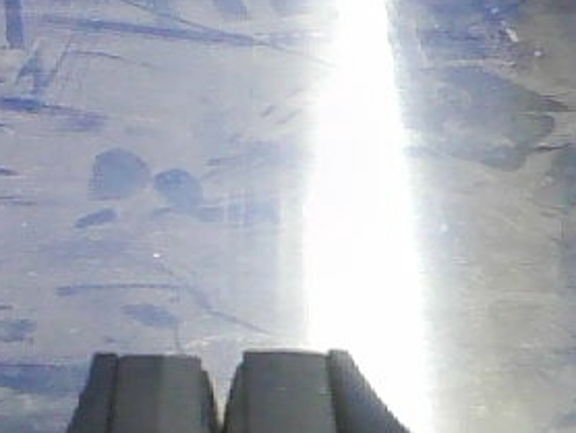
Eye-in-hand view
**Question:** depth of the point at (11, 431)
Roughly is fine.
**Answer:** 20 centimeters.

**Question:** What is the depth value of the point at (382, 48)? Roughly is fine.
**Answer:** 35 centimeters.

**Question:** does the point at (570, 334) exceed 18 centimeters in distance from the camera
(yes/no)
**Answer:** Yes.

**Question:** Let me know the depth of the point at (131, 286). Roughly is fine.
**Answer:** 24 centimeters.

